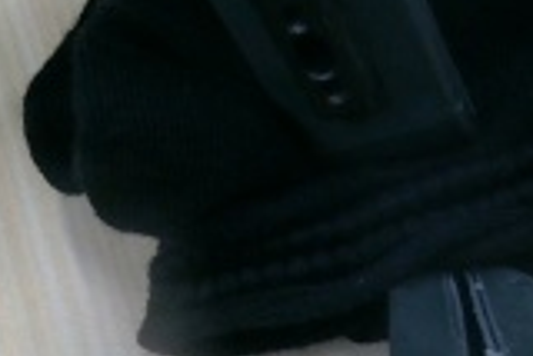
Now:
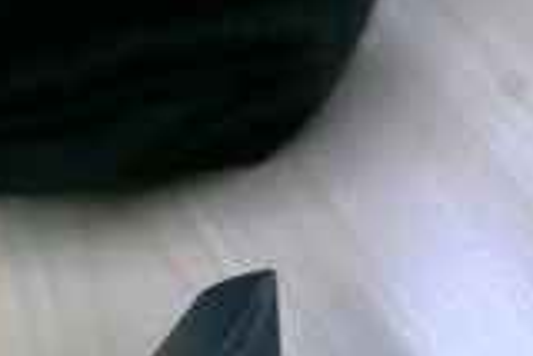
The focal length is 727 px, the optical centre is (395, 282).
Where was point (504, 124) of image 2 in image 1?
out of view
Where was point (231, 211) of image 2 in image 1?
hidden
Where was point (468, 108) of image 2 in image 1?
out of view
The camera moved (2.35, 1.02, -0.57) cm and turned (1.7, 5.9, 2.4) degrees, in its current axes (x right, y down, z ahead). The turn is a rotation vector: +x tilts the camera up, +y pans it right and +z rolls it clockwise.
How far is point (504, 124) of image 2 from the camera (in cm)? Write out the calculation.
Same point in image 1: out of view, so can't triangulate
Depth ~ 13.6 cm
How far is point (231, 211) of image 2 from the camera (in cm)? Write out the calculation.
Same point in image 1: hidden, so can't triangulate
Depth ~ 13.1 cm
